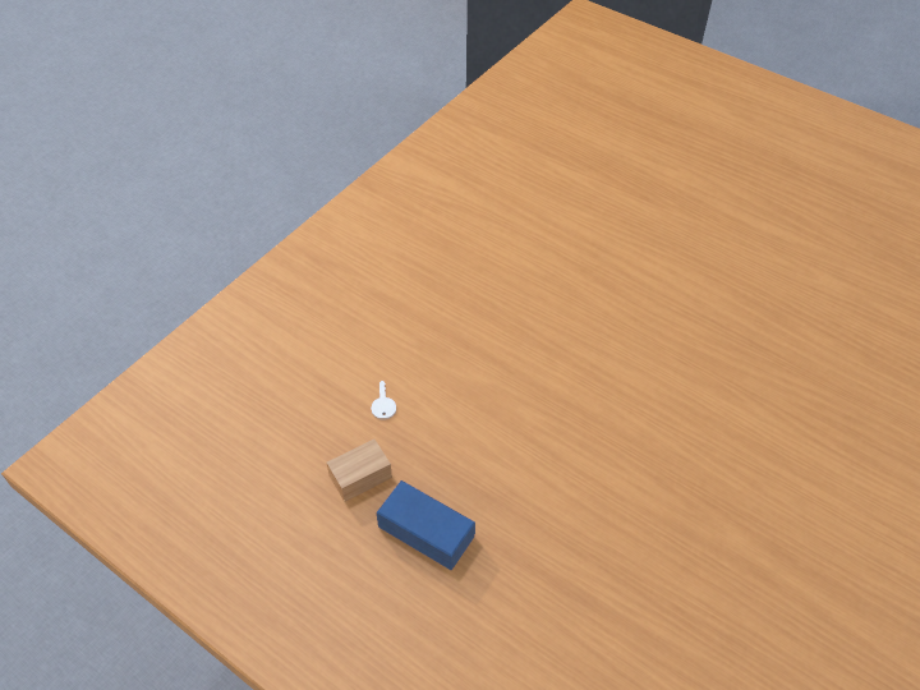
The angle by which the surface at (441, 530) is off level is 0°.
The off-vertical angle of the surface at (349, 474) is 89°.
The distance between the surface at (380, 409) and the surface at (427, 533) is 6.4 inches.
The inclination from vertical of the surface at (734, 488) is 90°.
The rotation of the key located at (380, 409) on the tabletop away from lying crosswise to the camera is 65°.
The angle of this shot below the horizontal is 52°.
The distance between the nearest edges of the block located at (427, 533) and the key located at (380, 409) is 3.5 inches.
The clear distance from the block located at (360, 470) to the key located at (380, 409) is 1.5 inches.
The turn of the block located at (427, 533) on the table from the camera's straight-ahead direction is 58°.
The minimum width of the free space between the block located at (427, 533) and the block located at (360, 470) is 0.9 inches.
